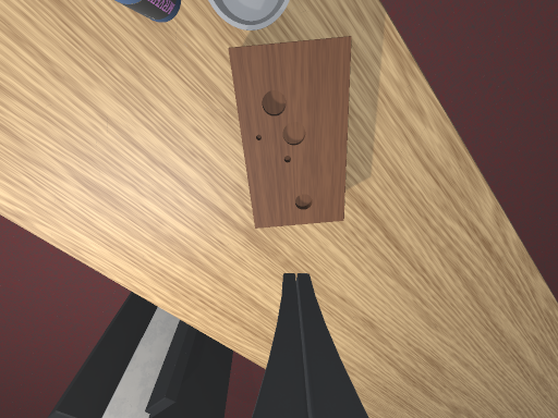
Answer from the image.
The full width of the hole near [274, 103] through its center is 1 in.
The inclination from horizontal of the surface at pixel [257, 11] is 0°.
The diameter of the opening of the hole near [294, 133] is 1 in.
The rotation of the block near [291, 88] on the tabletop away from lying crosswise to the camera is 85°.
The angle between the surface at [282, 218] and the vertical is 90°.
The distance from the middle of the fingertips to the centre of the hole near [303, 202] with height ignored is 2 in.
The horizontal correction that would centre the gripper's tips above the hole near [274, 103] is 3 in.
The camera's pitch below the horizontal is 63°.
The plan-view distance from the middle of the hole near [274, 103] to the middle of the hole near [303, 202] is 5 in.
